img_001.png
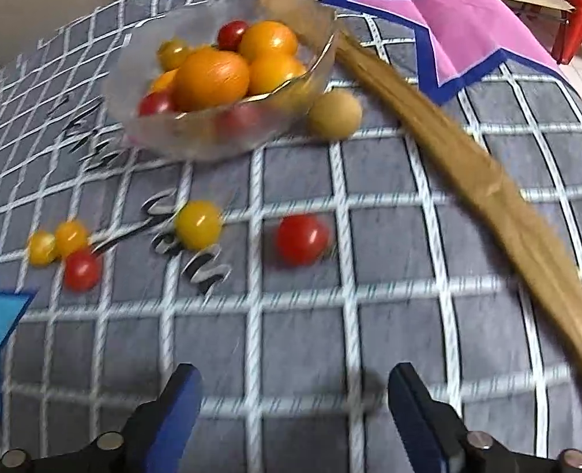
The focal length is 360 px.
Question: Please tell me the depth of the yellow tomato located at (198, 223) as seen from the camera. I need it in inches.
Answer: About 5.8 inches.

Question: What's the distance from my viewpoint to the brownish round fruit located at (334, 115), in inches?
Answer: About 6.3 inches.

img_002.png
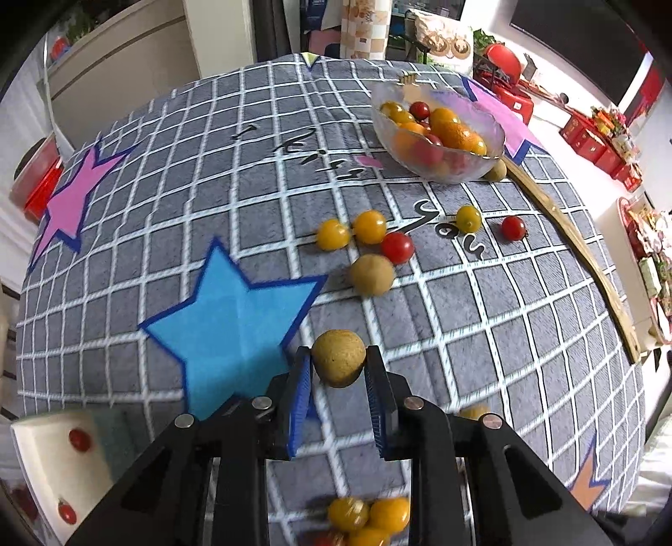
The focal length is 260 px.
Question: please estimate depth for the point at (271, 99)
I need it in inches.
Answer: About 9.6 inches.

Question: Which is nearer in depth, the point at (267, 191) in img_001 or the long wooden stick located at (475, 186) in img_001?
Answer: The long wooden stick located at (475, 186) in img_001.

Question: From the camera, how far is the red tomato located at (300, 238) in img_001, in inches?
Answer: About 5.4 inches.

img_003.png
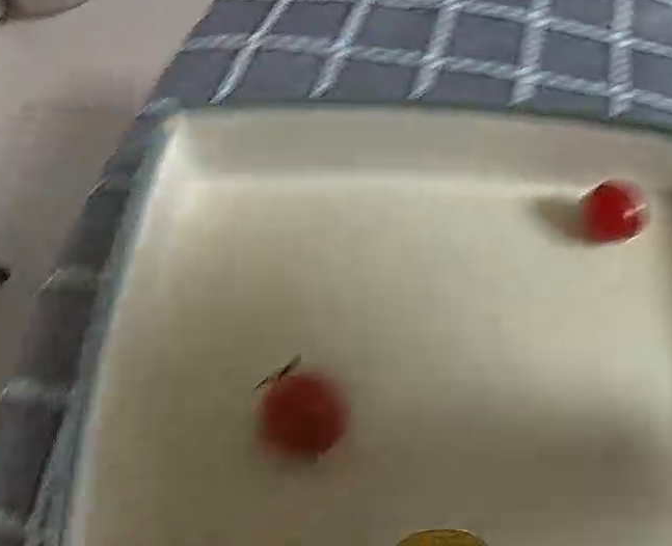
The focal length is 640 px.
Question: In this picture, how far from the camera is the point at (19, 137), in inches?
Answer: About 44.2 inches.

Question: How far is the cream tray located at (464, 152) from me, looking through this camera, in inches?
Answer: About 8.2 inches.

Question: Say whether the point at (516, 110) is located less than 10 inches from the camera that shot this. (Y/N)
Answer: Y.

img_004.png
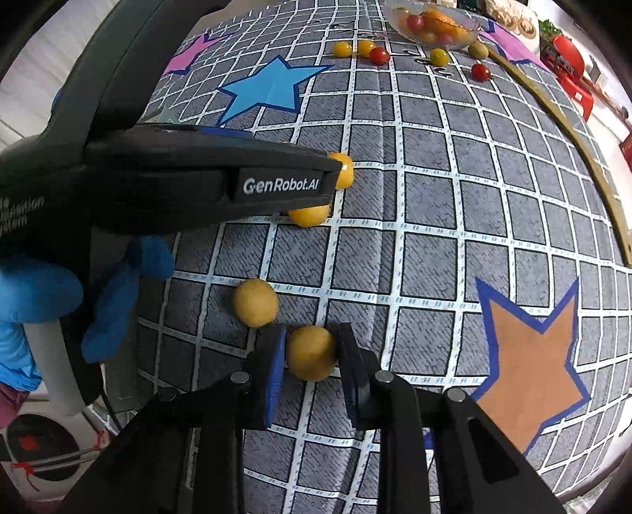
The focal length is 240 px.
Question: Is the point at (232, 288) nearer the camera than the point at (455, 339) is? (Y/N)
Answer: N.

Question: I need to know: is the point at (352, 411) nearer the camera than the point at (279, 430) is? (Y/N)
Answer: Y.

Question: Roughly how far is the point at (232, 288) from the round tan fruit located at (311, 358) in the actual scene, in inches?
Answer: About 2.6 inches.

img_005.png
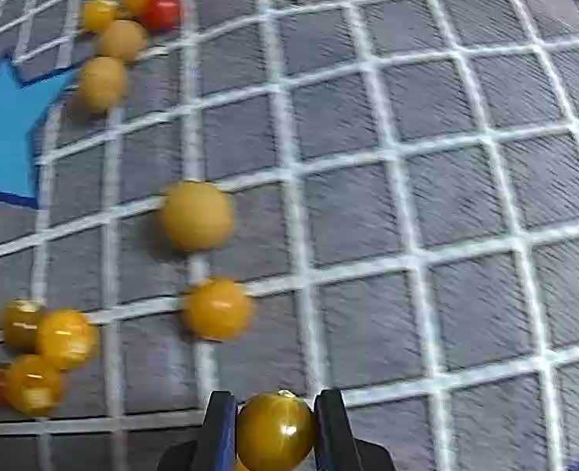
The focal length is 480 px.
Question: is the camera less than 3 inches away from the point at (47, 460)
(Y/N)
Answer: N.

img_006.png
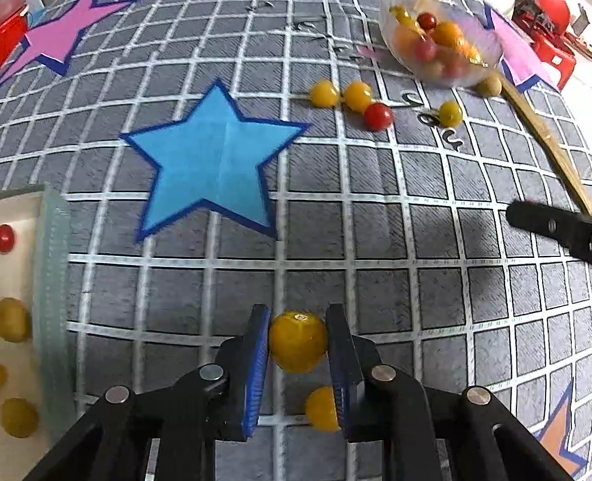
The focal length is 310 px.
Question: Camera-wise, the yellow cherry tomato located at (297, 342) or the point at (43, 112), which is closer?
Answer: The yellow cherry tomato located at (297, 342).

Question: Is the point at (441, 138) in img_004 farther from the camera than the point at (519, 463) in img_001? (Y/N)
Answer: Y.

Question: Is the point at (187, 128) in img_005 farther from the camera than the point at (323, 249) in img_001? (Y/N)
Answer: Y.

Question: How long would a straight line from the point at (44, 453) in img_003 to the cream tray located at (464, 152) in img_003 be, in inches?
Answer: About 6.5 inches.

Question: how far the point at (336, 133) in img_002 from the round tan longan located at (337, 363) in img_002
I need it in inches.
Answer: About 8.2 inches.

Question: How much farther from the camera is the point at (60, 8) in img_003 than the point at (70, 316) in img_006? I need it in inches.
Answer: 47.6 inches.

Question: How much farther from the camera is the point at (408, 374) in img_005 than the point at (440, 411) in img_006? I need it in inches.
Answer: 3.3 inches.

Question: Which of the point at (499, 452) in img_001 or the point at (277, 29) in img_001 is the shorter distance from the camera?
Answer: The point at (499, 452) in img_001.

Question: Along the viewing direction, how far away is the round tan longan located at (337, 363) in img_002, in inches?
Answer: About 4.2 inches.

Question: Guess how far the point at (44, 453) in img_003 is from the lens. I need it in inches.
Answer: About 7.1 inches.

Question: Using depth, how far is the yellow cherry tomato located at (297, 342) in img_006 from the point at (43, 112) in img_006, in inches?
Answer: About 11.5 inches.

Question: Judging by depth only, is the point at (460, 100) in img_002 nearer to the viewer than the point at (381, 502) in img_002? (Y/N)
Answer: N.

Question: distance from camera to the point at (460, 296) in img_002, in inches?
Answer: About 6.4 inches.

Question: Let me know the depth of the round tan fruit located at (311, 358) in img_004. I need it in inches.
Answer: About 4.2 inches.

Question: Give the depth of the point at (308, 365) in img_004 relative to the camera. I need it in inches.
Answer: About 4.2 inches.

